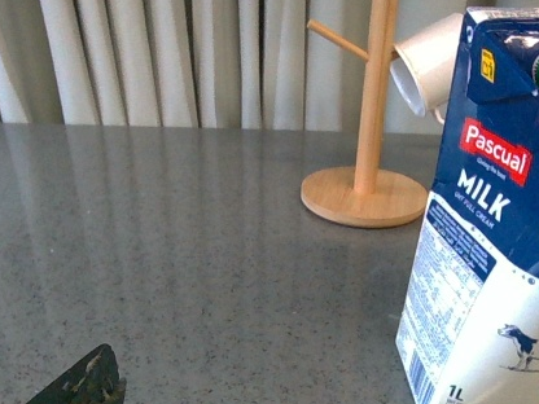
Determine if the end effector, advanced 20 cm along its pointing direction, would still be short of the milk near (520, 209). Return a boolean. False
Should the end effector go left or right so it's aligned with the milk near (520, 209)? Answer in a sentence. With the gripper as reference, the milk near (520, 209) sits to the right.
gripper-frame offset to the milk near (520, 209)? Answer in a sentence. Using the gripper's own axes, the move from the fingertips to the milk near (520, 209) is 9.3 cm to the right, 2.7 cm down and 11.8 cm forward.
